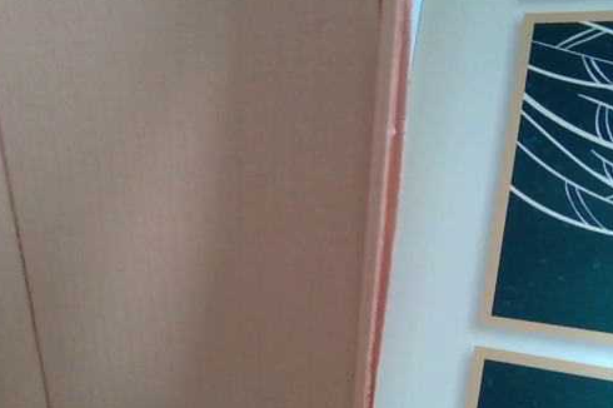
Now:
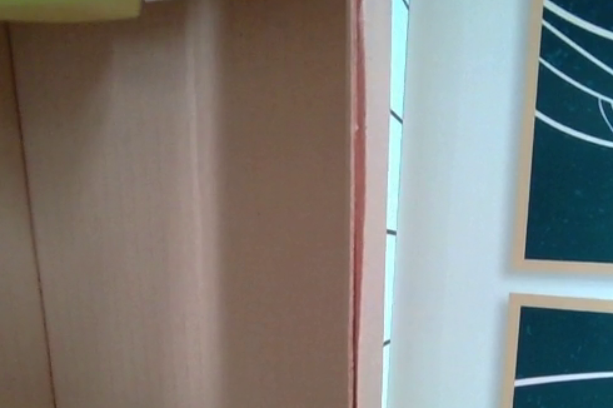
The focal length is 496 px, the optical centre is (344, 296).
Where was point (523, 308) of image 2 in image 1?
[486, 361]
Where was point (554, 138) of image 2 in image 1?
[525, 210]
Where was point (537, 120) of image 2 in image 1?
[511, 193]
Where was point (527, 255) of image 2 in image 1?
[493, 313]
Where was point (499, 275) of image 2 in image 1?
[467, 329]
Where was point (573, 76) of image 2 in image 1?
[545, 160]
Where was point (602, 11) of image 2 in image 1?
[572, 110]
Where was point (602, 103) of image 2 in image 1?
[568, 186]
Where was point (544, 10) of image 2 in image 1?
[524, 103]
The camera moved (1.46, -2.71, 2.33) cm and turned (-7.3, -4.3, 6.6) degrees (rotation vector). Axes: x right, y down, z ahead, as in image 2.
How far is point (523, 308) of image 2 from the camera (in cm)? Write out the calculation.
In image 1: (486, 361)
Lens distortion: small
Without the rotation = (486, 361) rotated by (7.3, 4.3, -6.6) degrees = (529, 279)
Parallax in y = 279 - 308 = -29 px
Pixels from centre = 279 - 296 = -17 px
Depth = (focal length * move down - pixels from centre * move ahead) / parallax = (496 * (-2.71) - (-17) * 2.33) / (-29) = (-1344.16 - (-39.61)) / (-29) = -1304.55 / (-29) = 45.0 cm
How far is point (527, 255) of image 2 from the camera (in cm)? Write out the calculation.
In image 1: (493, 313)
Lens distortion: small
Without the rotation = (493, 313) rotated by (7.3, 4.3, -6.6) degrees = (533, 229)
Parallax in y = 229 - 255 = -26 px
Pixels from centre = 229 - 296 = -67 px
Depth = (focal length * move down - pixels from centre * move ahead) / parallax = (496 * (-2.71) - (-67) * 2.33) / (-26) = (-1344.16 - (-156.11)) / (-26) = -1188.05 / (-26) = 45.7 cm
